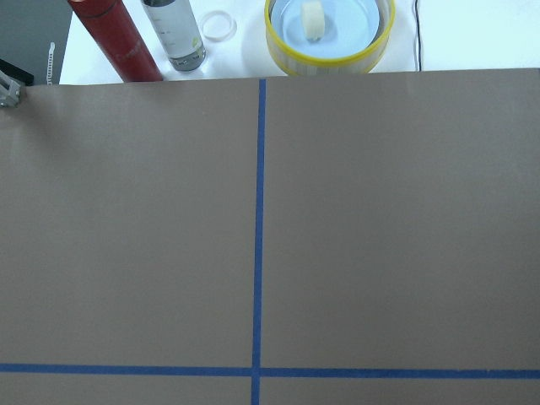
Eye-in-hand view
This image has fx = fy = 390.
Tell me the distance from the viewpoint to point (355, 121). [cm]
54.7 centimeters
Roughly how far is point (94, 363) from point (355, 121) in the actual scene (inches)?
18.1 inches
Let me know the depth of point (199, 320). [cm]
48.3 centimeters
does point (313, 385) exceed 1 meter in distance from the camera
no
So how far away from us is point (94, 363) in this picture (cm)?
47.7 centimeters
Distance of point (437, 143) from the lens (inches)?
20.9 inches
